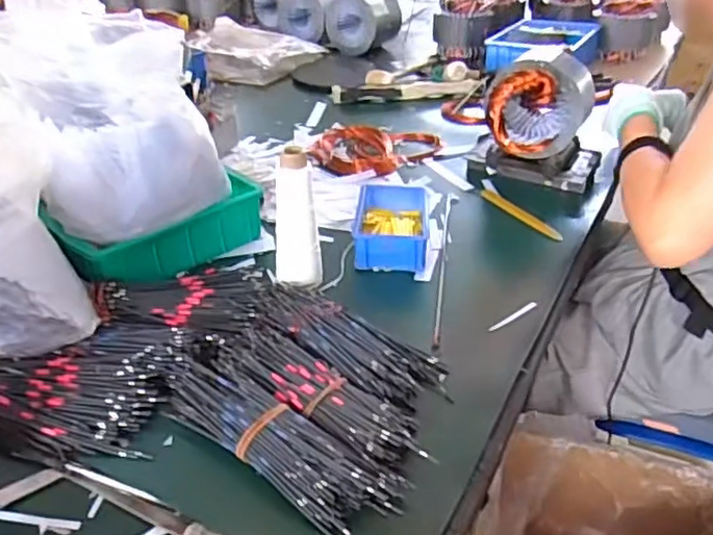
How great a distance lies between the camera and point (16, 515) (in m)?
0.54

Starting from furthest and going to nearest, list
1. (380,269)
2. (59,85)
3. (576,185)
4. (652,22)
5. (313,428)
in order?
(652,22) > (576,185) > (380,269) > (59,85) > (313,428)

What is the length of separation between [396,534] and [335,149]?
2.521 feet

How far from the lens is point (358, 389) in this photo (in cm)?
60.6

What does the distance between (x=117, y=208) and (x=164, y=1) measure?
60.44 inches

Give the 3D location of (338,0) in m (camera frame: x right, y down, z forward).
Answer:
(-0.046, -0.699, 1.688)

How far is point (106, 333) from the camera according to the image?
0.67 m

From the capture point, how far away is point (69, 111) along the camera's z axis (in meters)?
0.70

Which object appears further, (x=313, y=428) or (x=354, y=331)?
(x=354, y=331)

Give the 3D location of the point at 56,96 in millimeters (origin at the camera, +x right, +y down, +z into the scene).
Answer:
(-324, -185, 703)

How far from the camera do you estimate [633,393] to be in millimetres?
987

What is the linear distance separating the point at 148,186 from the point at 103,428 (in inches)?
10.82

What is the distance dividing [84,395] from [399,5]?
4.920 feet

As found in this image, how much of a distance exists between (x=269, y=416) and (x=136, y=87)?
1.237 ft

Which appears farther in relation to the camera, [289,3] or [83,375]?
[289,3]

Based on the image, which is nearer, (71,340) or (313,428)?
(313,428)

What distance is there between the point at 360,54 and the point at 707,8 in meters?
0.95

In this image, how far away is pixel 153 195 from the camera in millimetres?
738

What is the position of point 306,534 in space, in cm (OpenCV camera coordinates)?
(-3.9, 21.0, 50.1)

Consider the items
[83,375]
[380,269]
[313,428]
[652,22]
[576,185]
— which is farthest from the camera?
[652,22]

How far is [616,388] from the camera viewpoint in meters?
1.00

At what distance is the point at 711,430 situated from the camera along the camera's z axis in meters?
0.98

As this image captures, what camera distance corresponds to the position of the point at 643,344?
961 mm
